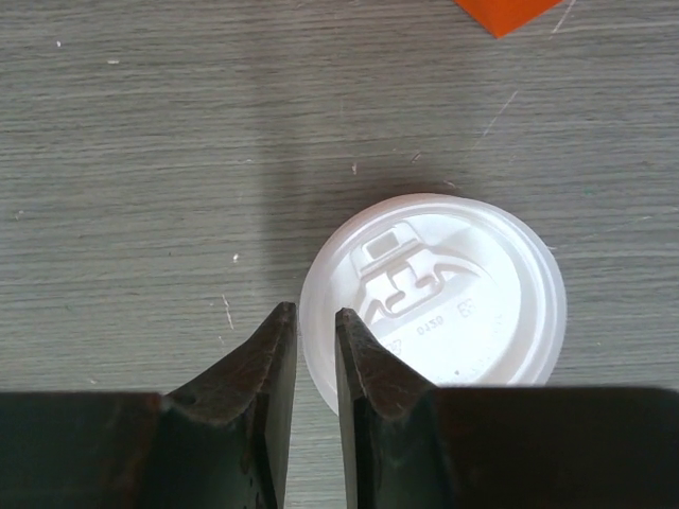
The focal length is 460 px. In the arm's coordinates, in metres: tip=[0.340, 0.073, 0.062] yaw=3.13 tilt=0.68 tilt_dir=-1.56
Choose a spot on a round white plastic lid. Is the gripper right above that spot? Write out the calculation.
Round white plastic lid: pixel (439, 267)
Spot straight below the gripper: (316, 298)
Error right in the picture ≈ 0.046 m
Error up in the picture ≈ 0.011 m
Picture right, in the arm's axes = (cos(yaw), sin(yaw)) = (cos(3.13), sin(3.13)) = (-1.000, 0.012)
Picture up, in the arm's axes = (-sin(yaw), cos(yaw)) = (-0.012, -1.000)
Move = error right × picture right + error up × picture up = 0.046 × (-1.000, 0.012) + 0.011 × (-0.012, -1.000) = (-0.046, -0.010) m
New position = tip + move = (0.340, 0.073) + (-0.046, -0.010) = (0.294, 0.063) m
Length of the move = √((-0.046)² + (-0.010)²) = 0.047 m
Lined up (within 0.02 m)? 0.047 ≥ 0.02, so no
